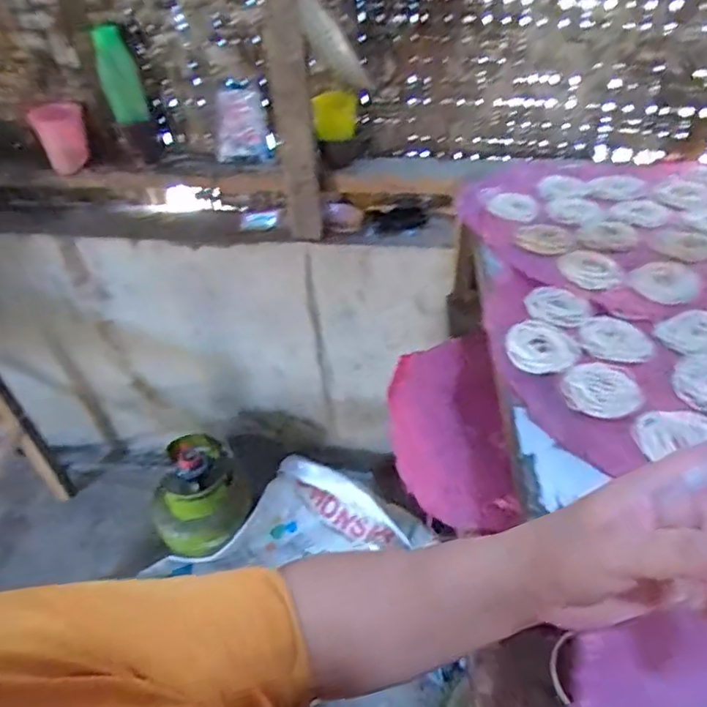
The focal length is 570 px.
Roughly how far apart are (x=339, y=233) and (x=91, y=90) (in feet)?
1.766

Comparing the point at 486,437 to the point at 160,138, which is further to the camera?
the point at 160,138

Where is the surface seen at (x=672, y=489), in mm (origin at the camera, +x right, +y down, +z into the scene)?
(146, 62, 262)

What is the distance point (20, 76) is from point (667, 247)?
3.854 ft

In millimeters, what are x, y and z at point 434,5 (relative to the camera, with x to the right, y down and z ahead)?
(140, -603, 990)

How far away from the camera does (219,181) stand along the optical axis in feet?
3.807

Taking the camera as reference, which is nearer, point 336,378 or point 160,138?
point 160,138

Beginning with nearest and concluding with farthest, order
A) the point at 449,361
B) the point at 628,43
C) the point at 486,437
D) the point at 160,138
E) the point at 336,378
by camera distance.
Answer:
the point at 486,437 → the point at 449,361 → the point at 628,43 → the point at 160,138 → the point at 336,378

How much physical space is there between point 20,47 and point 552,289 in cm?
104.7

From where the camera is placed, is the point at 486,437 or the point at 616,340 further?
the point at 486,437

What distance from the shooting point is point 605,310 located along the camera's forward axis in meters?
0.635

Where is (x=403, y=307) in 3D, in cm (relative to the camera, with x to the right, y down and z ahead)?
(11.1, -10.3, 126.8)

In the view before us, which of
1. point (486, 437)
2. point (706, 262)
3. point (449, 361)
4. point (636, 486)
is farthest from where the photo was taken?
point (449, 361)

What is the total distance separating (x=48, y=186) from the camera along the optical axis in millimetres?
1167

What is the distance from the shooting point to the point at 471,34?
3.336 ft

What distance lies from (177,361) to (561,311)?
1045 millimetres

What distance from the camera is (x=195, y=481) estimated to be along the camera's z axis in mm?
1371

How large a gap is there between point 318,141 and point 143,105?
352 mm

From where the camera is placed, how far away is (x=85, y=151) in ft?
3.721

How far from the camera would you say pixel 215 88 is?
3.548ft

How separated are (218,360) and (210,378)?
0.077 metres

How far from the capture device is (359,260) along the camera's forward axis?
1.177 meters

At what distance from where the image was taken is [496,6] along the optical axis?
98.9cm
